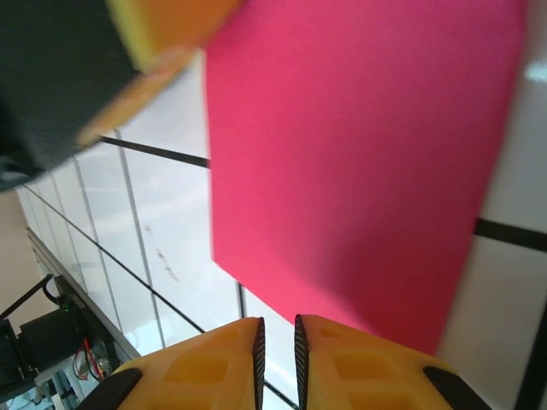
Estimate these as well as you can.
[INFO] the spot at (x=311, y=290) depth value: 114 mm
[INFO] camera-to-spot at (x=469, y=119) distance: 66 mm
[INFO] closest to lens, the spot at (x=225, y=161) or the spot at (x=467, y=306): the spot at (x=467, y=306)
[INFO] dist the spot at (x=467, y=306) to the spot at (x=225, y=161): 90 mm
[INFO] the spot at (x=503, y=366) ↔ the spot at (x=307, y=283) distance: 57 mm
